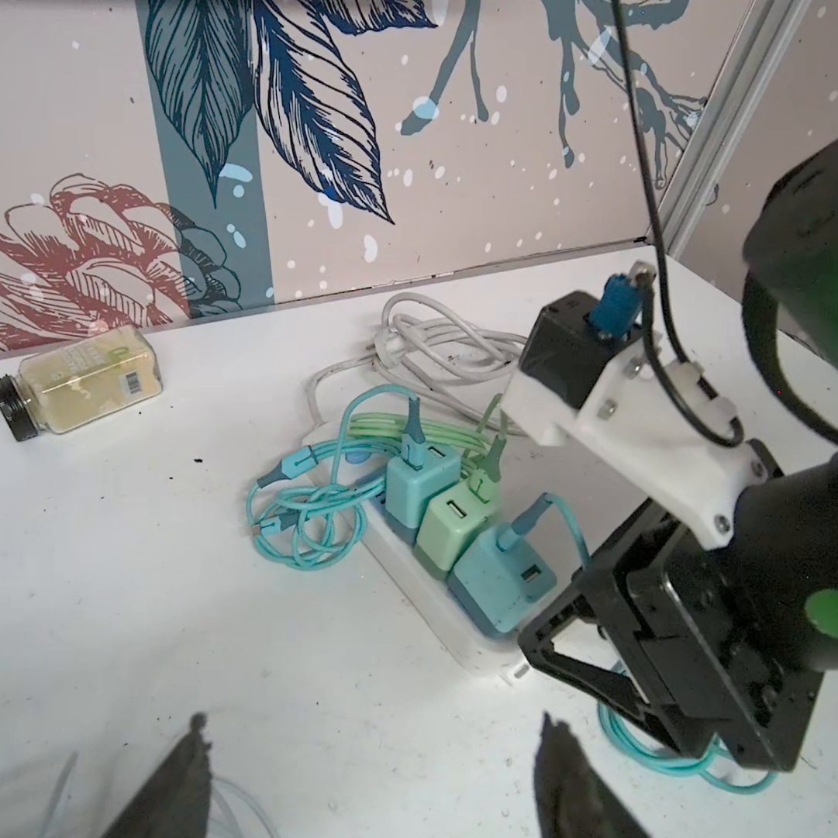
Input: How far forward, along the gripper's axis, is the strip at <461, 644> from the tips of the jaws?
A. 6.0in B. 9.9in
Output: A
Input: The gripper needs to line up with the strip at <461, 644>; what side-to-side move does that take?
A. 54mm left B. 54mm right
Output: B
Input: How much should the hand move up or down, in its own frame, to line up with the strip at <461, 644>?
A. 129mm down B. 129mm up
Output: A
